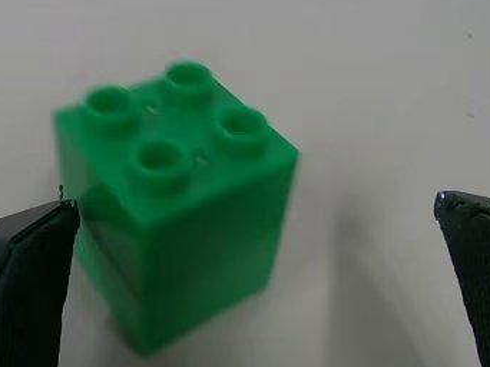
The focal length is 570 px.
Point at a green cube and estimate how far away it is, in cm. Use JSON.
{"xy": [176, 171], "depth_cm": 8.1}
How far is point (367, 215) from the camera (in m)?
0.128
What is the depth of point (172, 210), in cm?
8.1
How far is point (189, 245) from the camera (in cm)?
8.8
